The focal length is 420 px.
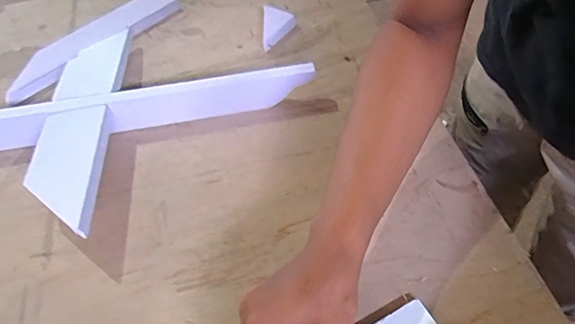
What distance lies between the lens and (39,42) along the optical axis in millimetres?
750

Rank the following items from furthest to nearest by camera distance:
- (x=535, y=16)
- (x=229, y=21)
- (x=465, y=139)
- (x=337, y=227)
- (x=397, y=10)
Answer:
(x=229, y=21) → (x=465, y=139) → (x=535, y=16) → (x=397, y=10) → (x=337, y=227)

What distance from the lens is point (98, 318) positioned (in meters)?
0.420

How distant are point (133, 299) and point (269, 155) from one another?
21.4 cm

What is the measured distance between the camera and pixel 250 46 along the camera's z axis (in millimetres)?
668

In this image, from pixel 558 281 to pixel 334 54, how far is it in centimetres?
44.1

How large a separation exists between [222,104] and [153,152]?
0.106 metres

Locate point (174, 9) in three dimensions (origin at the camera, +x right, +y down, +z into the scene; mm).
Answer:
(-190, -259, 750)

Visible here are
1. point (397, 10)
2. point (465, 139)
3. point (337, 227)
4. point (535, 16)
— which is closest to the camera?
point (337, 227)

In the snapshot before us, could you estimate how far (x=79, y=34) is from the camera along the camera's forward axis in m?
0.697

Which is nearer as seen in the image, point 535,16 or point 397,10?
point 397,10

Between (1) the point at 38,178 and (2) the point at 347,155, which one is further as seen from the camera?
(1) the point at 38,178

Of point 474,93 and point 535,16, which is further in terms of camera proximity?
point 474,93

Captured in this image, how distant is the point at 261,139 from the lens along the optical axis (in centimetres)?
54.2

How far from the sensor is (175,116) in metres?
0.575

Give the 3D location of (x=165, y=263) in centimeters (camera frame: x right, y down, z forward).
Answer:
(-12.5, 10.6, 45.2)

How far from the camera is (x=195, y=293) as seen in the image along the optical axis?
0.428m

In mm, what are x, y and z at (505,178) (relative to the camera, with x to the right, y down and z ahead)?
(347, 26, 637)

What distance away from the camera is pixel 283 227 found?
0.461 meters

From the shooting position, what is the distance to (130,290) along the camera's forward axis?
43.6cm

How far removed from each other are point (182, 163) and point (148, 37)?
0.932ft

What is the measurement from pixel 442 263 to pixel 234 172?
25.8cm

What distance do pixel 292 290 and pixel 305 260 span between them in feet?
0.092
